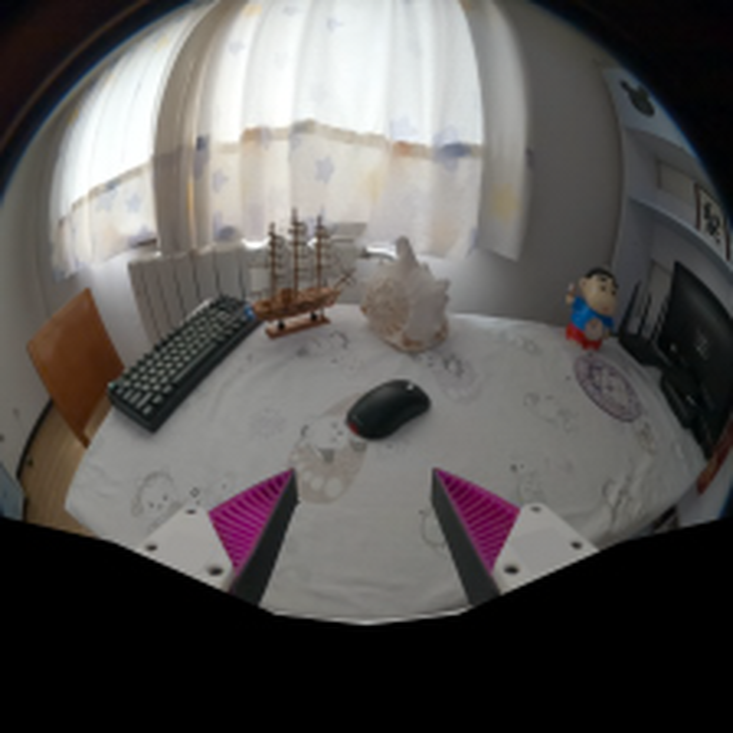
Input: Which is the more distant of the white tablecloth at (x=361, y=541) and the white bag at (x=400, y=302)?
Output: white bag
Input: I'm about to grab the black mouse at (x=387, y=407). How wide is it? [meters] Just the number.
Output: 0.056
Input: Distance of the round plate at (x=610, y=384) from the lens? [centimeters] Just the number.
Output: 48.1
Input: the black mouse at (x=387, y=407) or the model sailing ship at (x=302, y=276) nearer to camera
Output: black mouse
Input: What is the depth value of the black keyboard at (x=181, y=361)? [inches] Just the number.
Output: 15.5
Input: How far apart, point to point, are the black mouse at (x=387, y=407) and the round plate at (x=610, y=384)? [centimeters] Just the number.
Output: 55.3
